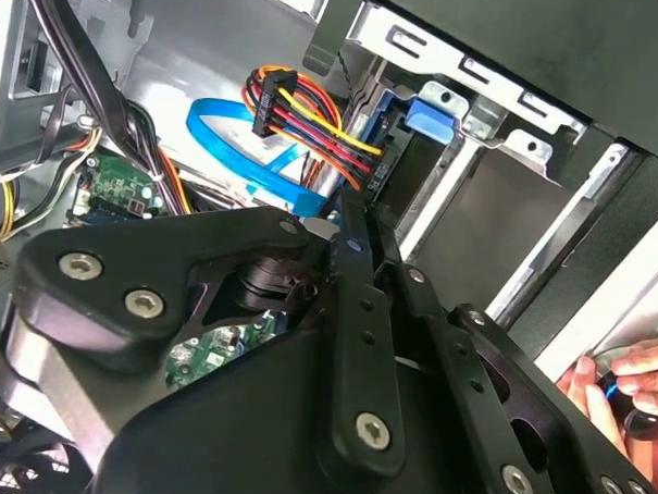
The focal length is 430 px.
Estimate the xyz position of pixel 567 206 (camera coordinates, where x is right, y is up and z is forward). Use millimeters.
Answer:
(84, 14, 151)

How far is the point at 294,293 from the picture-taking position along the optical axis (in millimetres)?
112

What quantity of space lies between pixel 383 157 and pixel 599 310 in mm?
315

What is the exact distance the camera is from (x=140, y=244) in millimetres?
80

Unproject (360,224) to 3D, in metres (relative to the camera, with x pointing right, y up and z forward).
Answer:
(0.010, 0.007, 0.133)

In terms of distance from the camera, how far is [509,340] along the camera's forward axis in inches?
4.52

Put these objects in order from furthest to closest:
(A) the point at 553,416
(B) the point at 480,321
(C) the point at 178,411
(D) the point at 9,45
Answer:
1. (D) the point at 9,45
2. (B) the point at 480,321
3. (A) the point at 553,416
4. (C) the point at 178,411

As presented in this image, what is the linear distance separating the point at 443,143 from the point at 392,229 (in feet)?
0.126

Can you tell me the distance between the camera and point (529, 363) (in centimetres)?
10.8

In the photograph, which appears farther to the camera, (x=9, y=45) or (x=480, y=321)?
(x=9, y=45)

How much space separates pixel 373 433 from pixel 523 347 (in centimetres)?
12.5

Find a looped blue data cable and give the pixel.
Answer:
(238, 162)

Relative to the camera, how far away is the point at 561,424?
0.090m

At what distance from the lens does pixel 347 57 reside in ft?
0.920

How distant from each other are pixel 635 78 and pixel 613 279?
0.911ft

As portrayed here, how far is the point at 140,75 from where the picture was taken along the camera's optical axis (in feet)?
0.963

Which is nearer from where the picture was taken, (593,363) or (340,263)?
(340,263)

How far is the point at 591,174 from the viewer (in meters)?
0.144
